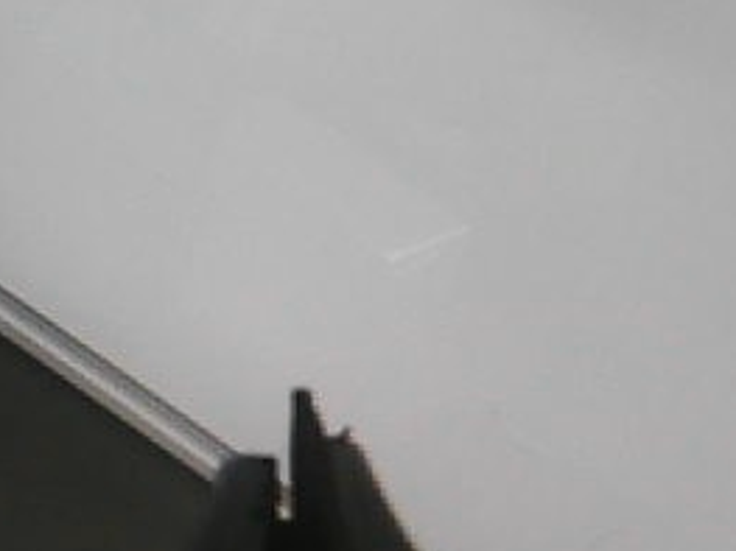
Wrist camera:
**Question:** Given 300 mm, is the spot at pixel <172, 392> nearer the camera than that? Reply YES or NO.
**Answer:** NO.

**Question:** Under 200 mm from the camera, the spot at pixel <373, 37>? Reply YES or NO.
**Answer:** NO.

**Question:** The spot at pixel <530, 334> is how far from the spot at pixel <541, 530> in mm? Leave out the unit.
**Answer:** 71

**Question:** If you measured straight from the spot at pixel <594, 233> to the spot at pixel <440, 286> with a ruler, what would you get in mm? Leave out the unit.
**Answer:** 53

